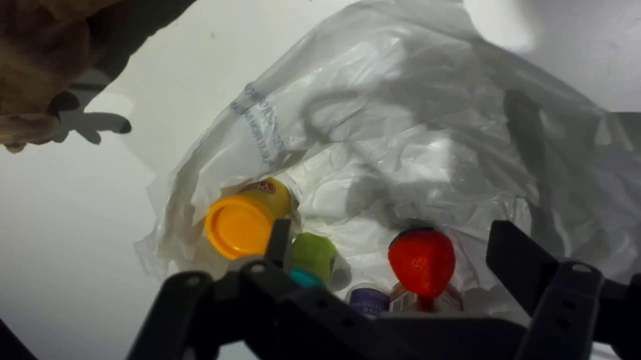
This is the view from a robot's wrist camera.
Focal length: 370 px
Operator: Which of point <45, 242> or point <375, 289> is the shorter distance from the camera?
Robot: point <375, 289>
Operator: Between point <45, 242> and point <529, 226>, what's the distance (cm)?
Robot: 47.6 centimeters
Operator: I need to know if point <529, 226> is closer than 20 centimeters to the camera. Return a boolean.
Robot: false
Operator: Which sits closer to the camera, point <582, 312> or point <520, 151>, in this frame?
Robot: point <582, 312>
